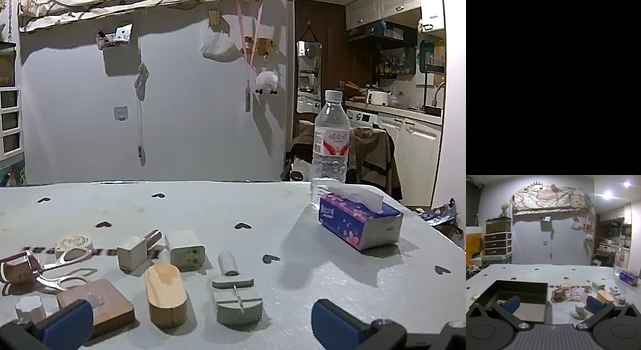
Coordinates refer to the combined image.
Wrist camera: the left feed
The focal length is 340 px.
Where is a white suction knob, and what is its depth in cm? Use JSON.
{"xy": [29, 307], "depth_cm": 27.6}
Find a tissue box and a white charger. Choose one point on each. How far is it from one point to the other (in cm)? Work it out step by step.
Tissue box: pixel (359, 218), depth ≈ 44.0 cm
White charger: pixel (186, 251), depth ≈ 41.6 cm
Offset in the image plane ≈ 24.3 cm
Depth offset = 44.0 - 41.6 = 2.4 cm
Straight-line distance = sqrt(offset in the image plane^2 + depth offset^2) = sqrt(24.3^2 + 2.4^2) = 24.4 cm
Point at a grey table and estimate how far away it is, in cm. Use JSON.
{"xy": [357, 289], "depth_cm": 36.6}
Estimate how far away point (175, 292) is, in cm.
32.9
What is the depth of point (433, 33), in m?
1.54
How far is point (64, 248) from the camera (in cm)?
43.2
